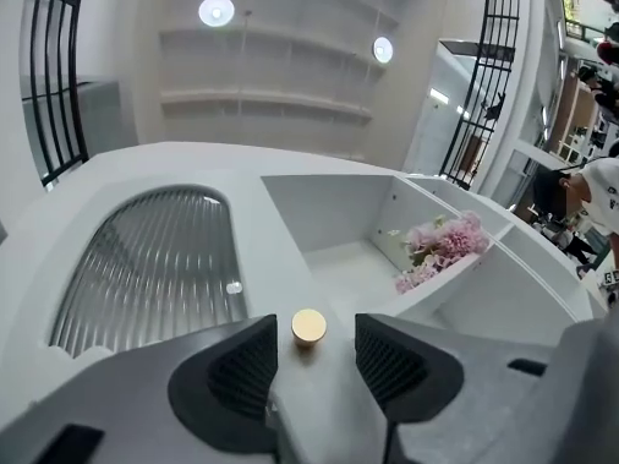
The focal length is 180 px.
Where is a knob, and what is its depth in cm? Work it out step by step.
Position in the image: (307, 328)
Endpoints: (291, 328), (326, 328)
Size in pixels = 326 - 291 = 35 px
Actual size ≈ 2.1 cm
Depth = focal length · actual size / size in pixels = 180 · 2.1 / 35 = 10.8 cm
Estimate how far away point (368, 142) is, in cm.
532.7
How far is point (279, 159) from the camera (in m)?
1.26
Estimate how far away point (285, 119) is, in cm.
402.7
